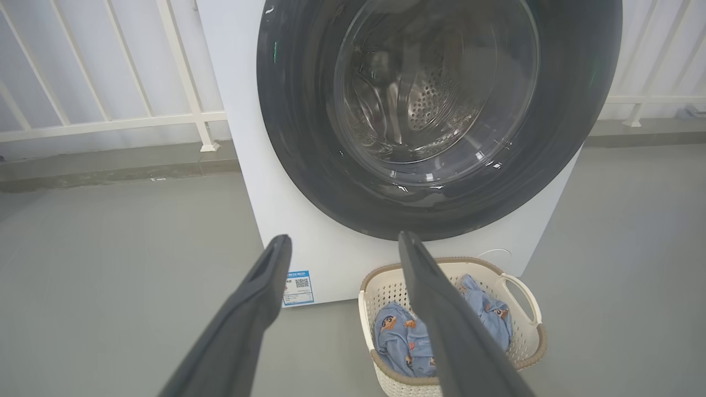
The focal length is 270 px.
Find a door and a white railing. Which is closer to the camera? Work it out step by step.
Door: at (298, 138), depth ~ 37.8 cm
White railing: at (108, 122), depth ~ 95.2 cm
Comparison: 37.8 < 95.2
Answer: door
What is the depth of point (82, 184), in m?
1.065
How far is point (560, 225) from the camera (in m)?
0.844
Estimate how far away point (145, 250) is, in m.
0.781
